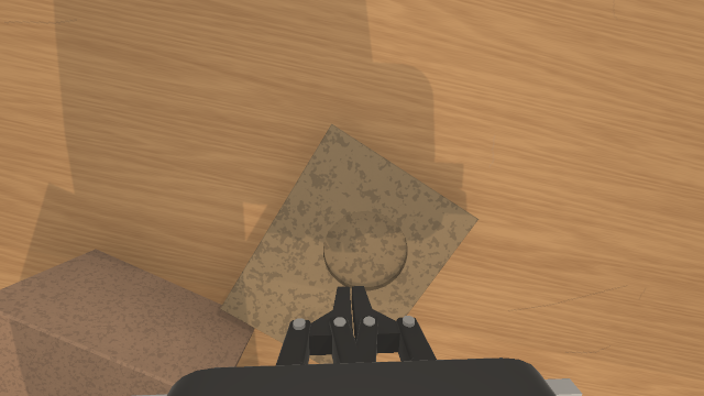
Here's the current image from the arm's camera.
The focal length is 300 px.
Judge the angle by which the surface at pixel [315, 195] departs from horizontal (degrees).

About 0°

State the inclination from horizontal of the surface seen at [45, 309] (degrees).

About 90°

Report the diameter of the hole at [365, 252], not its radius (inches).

About 2 in

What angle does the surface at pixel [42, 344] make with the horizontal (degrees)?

About 0°

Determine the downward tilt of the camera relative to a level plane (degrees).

About 79°

